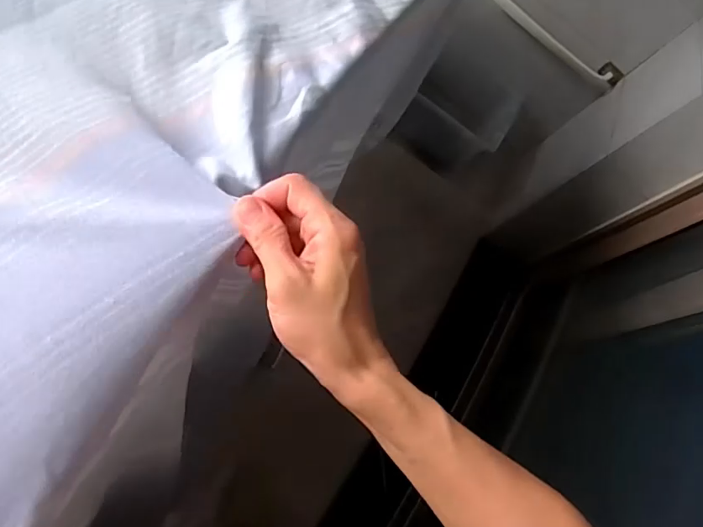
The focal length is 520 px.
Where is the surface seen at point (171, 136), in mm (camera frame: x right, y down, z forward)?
(-125, -94, 349)

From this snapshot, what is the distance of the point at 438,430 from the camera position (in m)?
0.27

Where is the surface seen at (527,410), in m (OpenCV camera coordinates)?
(0.383, 0.300, 1.029)

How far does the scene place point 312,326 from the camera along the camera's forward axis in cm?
26.5

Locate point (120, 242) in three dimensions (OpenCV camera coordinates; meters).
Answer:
(-0.131, -0.015, 0.277)

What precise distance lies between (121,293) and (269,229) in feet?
0.30

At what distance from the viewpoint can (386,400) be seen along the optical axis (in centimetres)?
26.9

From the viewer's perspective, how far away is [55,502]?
23.6 cm

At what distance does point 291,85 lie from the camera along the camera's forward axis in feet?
1.25

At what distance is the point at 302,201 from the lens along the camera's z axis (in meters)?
0.29

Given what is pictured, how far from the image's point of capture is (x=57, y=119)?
298mm

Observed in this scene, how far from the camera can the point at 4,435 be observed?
0.23m

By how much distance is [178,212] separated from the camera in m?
0.29
